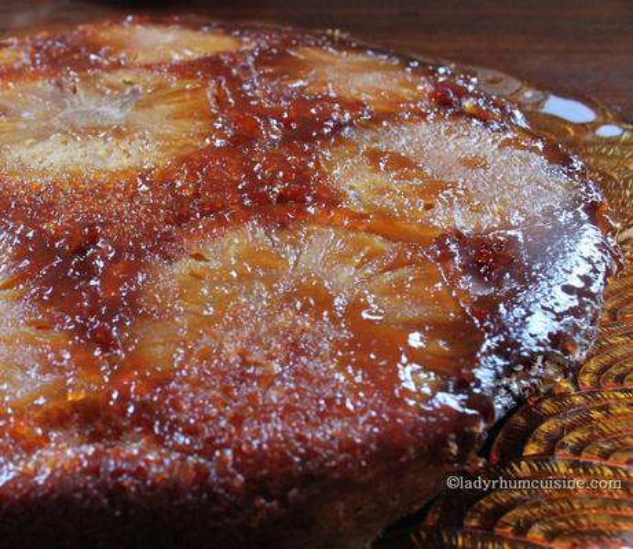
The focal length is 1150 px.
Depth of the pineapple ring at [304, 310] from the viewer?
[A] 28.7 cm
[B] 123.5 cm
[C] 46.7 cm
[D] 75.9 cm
[A]
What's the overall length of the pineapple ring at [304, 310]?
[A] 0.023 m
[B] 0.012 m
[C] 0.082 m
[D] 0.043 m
[C]
